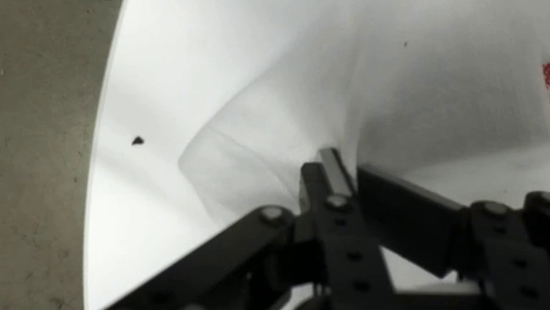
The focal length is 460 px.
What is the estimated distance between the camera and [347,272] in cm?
9.2

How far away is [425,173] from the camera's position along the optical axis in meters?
0.169

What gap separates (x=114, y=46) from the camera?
0.190m

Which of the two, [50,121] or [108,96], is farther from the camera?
[50,121]

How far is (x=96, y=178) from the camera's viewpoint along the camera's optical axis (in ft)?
0.669

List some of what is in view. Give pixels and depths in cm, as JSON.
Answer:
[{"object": "small white towel", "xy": [445, 73], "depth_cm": 16.0}]

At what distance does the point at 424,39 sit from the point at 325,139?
0.049 meters

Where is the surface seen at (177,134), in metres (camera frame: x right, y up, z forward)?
(-0.042, 0.009, 0.198)

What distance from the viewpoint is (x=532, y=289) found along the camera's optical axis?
8.9 cm

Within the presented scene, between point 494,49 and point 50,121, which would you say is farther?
point 50,121

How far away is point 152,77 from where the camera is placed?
0.632ft

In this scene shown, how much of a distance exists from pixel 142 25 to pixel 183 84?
0.030 metres

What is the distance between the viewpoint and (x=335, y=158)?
15.8cm

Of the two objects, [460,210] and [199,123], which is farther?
[199,123]

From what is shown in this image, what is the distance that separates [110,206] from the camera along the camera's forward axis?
0.207 metres

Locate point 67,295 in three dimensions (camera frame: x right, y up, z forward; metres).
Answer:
(-0.472, -0.317, 1.041)

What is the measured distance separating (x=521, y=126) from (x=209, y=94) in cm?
12.0

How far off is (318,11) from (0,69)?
966 millimetres
